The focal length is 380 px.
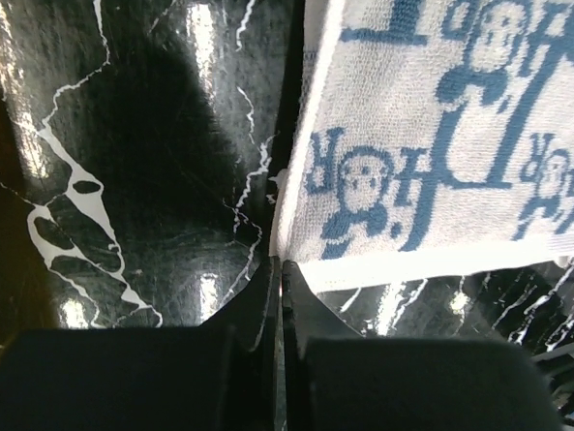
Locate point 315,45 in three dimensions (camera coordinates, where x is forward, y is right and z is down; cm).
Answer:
(11.6, 0.9, -5.2)

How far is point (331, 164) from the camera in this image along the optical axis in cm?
14.1

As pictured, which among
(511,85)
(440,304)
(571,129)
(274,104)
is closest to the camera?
(274,104)

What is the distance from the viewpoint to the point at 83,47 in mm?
98

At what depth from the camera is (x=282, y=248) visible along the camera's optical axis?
0.15 meters

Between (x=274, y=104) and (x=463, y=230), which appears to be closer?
(x=274, y=104)

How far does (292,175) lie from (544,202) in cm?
14.6

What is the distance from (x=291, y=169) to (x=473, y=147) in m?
0.08

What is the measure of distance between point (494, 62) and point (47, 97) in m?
0.15

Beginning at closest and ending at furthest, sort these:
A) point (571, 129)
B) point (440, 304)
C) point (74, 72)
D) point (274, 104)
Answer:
point (74, 72) → point (274, 104) → point (571, 129) → point (440, 304)

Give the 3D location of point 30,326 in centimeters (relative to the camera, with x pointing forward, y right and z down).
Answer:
(13.3, -9.2, 4.0)

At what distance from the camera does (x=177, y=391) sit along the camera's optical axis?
3.1 centimetres

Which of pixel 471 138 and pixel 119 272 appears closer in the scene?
pixel 119 272

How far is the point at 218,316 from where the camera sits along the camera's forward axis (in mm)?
88

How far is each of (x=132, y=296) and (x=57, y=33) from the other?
91 millimetres

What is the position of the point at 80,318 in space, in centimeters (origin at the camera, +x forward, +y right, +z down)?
(13.9, -7.7, 3.8)

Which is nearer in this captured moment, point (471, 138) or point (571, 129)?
point (471, 138)

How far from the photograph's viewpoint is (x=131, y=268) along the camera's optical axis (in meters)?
0.14

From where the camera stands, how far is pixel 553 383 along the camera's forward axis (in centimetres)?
37.9

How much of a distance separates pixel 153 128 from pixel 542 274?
0.881 ft

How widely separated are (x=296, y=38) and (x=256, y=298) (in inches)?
3.12

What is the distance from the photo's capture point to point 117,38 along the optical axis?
100 millimetres

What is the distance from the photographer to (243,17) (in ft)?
0.35
